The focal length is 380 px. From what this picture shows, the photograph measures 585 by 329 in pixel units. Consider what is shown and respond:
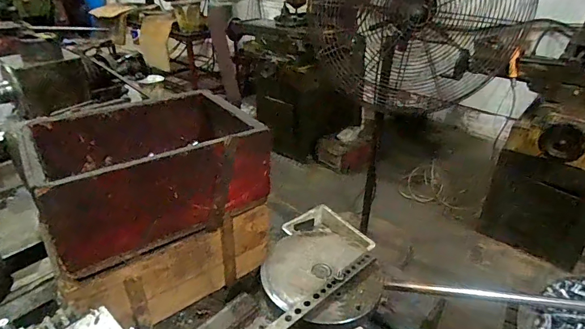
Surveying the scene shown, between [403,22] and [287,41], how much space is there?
4.195 feet

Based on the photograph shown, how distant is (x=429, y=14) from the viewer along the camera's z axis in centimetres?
124.3

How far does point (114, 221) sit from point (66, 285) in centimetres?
11.3

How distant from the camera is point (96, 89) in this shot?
121.2 cm

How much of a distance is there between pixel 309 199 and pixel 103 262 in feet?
6.863

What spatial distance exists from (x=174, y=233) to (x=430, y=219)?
6.303ft

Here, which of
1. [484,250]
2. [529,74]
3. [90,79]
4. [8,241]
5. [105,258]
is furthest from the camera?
[484,250]

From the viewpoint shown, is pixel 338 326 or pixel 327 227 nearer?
pixel 338 326

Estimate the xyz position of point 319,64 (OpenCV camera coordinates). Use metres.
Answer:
(0.184, -0.668, 2.541)

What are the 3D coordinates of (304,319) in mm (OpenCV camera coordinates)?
(17, 214, 526)

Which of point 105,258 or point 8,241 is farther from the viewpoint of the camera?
point 8,241

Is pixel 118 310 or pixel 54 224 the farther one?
pixel 118 310

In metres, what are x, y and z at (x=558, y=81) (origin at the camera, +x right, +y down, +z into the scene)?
(1.153, -0.360, 1.648)

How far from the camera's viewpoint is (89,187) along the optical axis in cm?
51.1

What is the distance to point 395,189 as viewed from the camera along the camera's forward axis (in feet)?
7.840

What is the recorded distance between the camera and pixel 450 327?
1.468 m

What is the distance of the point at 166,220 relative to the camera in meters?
0.602

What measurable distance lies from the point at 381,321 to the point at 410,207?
1734 mm

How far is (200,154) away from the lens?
594 millimetres

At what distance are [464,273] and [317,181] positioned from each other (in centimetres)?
112.6

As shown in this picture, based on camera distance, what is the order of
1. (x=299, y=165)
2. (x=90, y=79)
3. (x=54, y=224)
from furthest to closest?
(x=299, y=165)
(x=90, y=79)
(x=54, y=224)

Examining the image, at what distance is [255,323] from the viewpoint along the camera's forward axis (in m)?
0.568

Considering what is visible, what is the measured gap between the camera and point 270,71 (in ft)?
8.537
